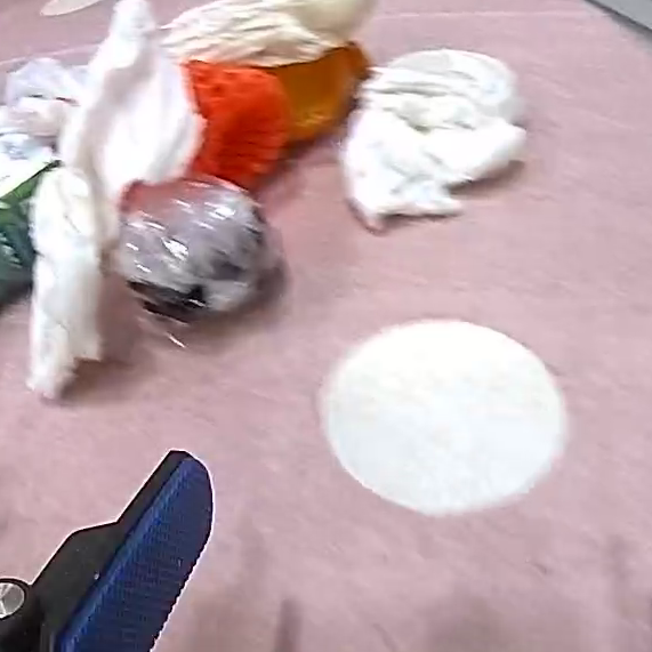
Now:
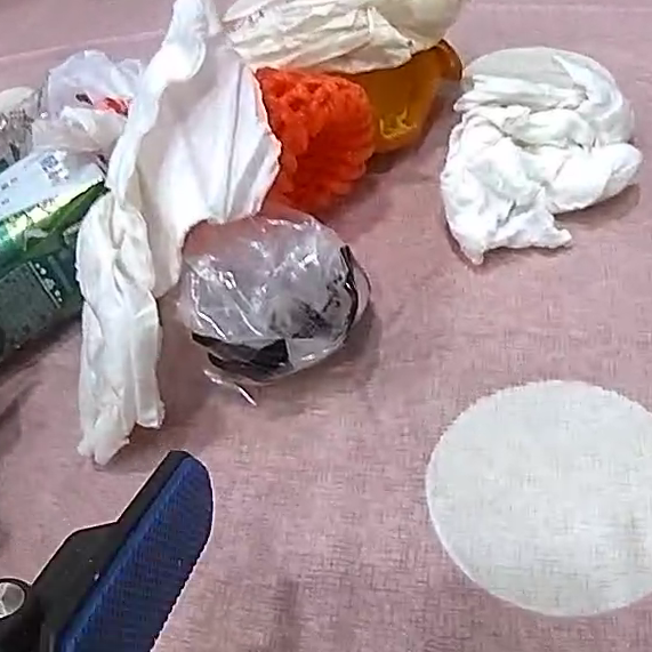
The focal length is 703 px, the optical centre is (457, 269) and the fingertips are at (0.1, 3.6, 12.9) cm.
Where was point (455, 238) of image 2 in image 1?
[354, 205]
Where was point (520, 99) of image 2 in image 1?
[413, 87]
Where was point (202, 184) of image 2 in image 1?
[138, 156]
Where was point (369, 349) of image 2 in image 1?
[279, 298]
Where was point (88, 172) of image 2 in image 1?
[43, 154]
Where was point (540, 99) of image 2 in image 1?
[432, 87]
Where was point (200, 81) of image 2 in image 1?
[137, 69]
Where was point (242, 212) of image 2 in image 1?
[170, 176]
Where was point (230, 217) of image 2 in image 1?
[159, 180]
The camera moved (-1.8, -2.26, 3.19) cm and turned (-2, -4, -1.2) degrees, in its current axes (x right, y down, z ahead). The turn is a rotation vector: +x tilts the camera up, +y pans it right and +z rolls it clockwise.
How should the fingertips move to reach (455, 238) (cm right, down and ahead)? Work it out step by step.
In image 1: (354, 205)
Lens distortion: small
Corrected for the turn = (354, 205) rotated by (2, 4, 1.2) degrees = (405, 179)
Parallax in y = 179 − 238 = -59 px
Pixels from centre = 179 − 269 = -90 px
Depth = (focal length × move down − pixels from centre × move ahead) ÷ parallax = (703 × (-2.26) − (-90) × 3.19) ÷ (-59) = (-1588.78 − (-287.1)) ÷ (-59) = -1301.68 ÷ (-59) = 22.1 cm
Right of the camera = (x − centre x) × depth ÷ focal length = (455 − 457) × 22.1 ÷ 703 = -0.1 cm
Down from the camera = (y − centre y) × depth ÷ focal length = (238 − 269) × 22.1 ÷ 703 = -1.0 cm
Offset = (right, down, depth) − fingertips = (-0.1, -1.0, 22.1) − (0.1, 3.6, 12.9) = (-0.2, -4.6, 9.2) cm
Between the fingers? no
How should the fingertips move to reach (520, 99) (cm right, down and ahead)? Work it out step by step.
In image 1: (413, 87)
Lens distortion: small
Corrected for the turn = (413, 87) rotated by (2, 4, 1.2) degrees = (466, 61)
Parallax in x = 466 − 520 = -54 px
Pixels from centre = 466 − 457 = 9 px
Depth = (focal length × move right − pixels from centre × move ahead) ÷ parallax = (703 × (-1.8) − 9 × 3.19) ÷ (-54) = (-1265.4 − 28.71) ÷ (-54) = -1294.11 ÷ (-54) = 24.0 cm
Right of the camera ≈ 2.2 cm
Down from the camera ≈ -6.0 cm
Offset = (right, down, depth) − fingertips = (2.2, -6.0, 24.0) − (0.1, 3.6, 12.9) = (2.1, -9.6, 11.1) cm
Between the fingers? no
